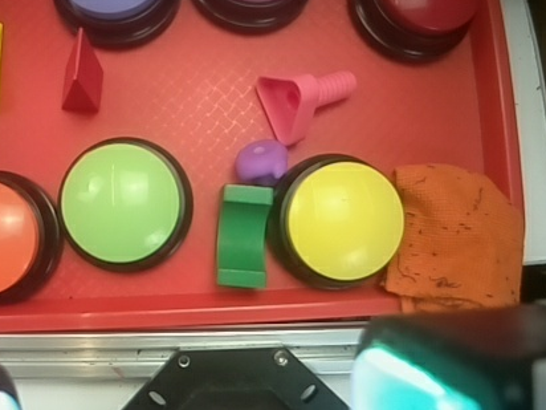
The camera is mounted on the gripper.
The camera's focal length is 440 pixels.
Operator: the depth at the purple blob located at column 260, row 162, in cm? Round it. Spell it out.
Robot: twenty-seven centimetres
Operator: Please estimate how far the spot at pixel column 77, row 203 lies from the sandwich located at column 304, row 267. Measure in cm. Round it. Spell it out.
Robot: not in frame
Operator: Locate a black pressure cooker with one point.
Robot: black pressure cooker not found
